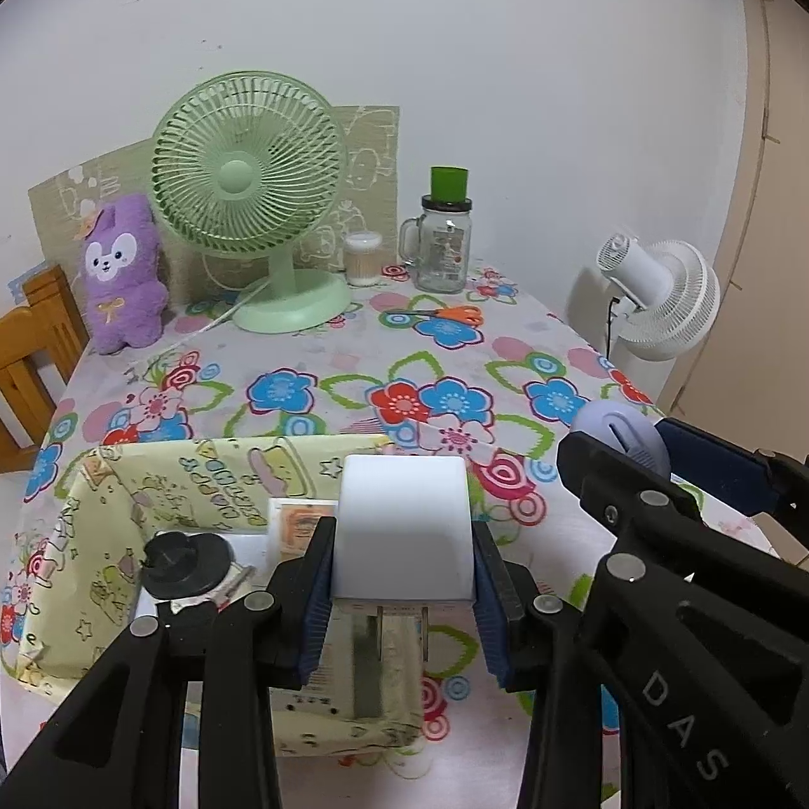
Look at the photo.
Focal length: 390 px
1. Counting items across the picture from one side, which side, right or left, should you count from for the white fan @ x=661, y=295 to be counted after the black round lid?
left
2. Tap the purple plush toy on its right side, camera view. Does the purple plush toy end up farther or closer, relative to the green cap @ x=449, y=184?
farther
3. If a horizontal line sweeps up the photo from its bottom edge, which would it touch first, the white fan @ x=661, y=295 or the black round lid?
the black round lid
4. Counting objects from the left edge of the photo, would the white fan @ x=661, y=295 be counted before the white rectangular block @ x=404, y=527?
no
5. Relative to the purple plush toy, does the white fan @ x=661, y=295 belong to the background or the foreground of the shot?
the background
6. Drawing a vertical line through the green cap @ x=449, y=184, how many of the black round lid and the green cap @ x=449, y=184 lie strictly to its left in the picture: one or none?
one
